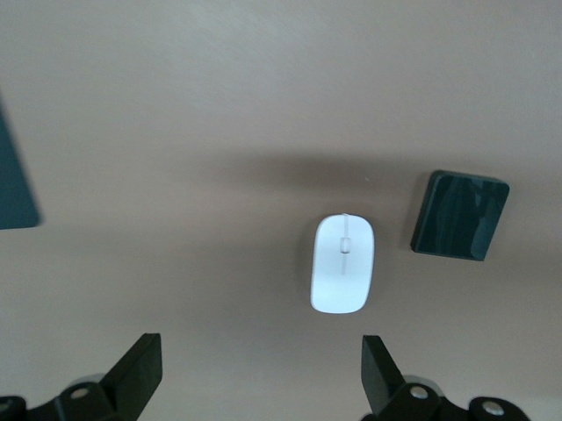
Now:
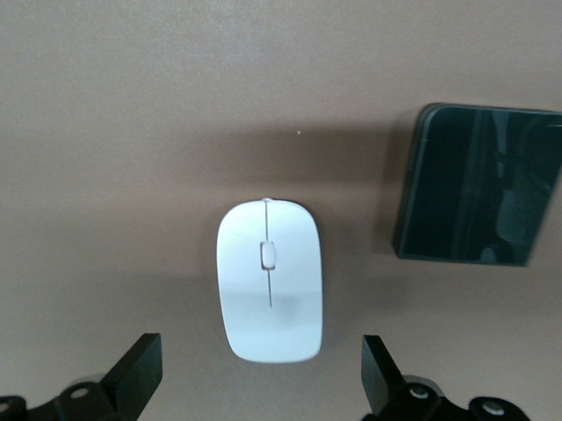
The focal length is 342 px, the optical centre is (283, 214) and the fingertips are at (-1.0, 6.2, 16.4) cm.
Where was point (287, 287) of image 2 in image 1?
[353, 264]
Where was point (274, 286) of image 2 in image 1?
[346, 263]
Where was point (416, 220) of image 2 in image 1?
[426, 231]
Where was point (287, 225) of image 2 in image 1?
[357, 230]
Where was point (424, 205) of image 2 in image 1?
[431, 223]
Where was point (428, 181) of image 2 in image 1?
[434, 210]
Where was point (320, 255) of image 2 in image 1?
[373, 248]
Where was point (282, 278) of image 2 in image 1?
[351, 259]
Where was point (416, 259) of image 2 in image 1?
[424, 253]
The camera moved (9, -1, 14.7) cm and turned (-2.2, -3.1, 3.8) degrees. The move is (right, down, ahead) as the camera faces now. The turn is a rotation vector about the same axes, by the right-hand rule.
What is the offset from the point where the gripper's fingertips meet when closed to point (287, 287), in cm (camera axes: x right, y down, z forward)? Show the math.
In image 1: (353, 264)
Lens distortion: small
With the camera's turn undone = (353, 264) rotated by (2.2, 3.1, -3.8) degrees = (375, 246)
Shift in x = 375 - 287 = 88 px
Pixels from centre = 375 - 283 = 92 px
Depth = (focal length × move right - pixels from centre × move ahead) / shift = (342 × 9 - 92 × 14.7) / 88 = (3078 - 1352.4) / 88 = 1725.6 / 88 = 19.6 cm
Right of the camera = (x - centre x) × depth / focal length = (287 - 283) × 19.6 / 342 = 0.2 cm
Down from the camera = (y - centre y) × depth / focal length = (287 - 214) × 19.6 / 342 = 4.2 cm
From the fingertips = (right, down, depth) - fingertips = (0.2, 4.2, 19.6) - (-1.0, 6.2, 16.4) = (1.2, -2.0, 3.2) cm
Between the fingers? no
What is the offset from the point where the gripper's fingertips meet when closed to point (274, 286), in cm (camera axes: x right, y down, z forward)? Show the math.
In image 1: (346, 263)
Lens distortion: small
With the camera's turn undone = (346, 263) rotated by (2.2, 3.1, -3.8) degrees = (368, 245)
Shift in x = 368 - 274 = 94 px
Pixels from centre = 368 - 283 = 85 px
Depth = (focal length × move right - pixels from centre × move ahead) / shift = (342 × 9 - 85 × 14.7) / 94 = (3078 - 1249.5) / 94 = 1828.5 / 94 = 19.5 cm
Right of the camera = (x - centre x) × depth / focal length = (274 - 283) × 19.5 / 342 = -0.5 cm
Down from the camera = (y - centre y) × depth / focal length = (286 - 214) × 19.5 / 342 = 4.1 cm
From the fingertips = (right, down, depth) - fingertips = (-0.5, 4.1, 19.5) - (-1.0, 6.2, 16.4) = (0.5, -2.1, 3.1) cm
Between the fingers? no
